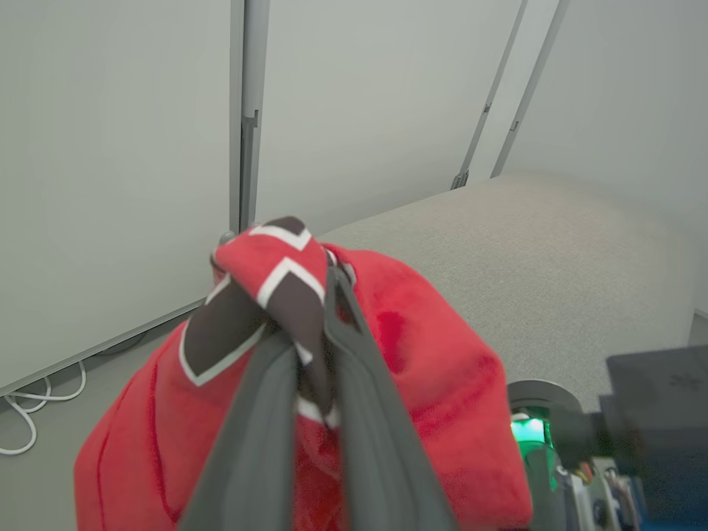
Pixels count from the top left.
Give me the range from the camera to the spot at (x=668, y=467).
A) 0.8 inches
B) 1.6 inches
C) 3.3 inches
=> C) 3.3 inches
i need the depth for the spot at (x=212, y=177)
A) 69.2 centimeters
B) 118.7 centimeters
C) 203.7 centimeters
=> A) 69.2 centimeters
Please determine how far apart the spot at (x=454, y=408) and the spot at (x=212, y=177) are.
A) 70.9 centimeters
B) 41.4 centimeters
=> A) 70.9 centimeters
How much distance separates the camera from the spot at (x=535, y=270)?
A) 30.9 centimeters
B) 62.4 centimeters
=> B) 62.4 centimeters
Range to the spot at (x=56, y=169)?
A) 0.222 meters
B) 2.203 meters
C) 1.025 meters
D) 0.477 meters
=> D) 0.477 meters
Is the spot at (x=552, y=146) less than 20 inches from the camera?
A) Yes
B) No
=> B) No
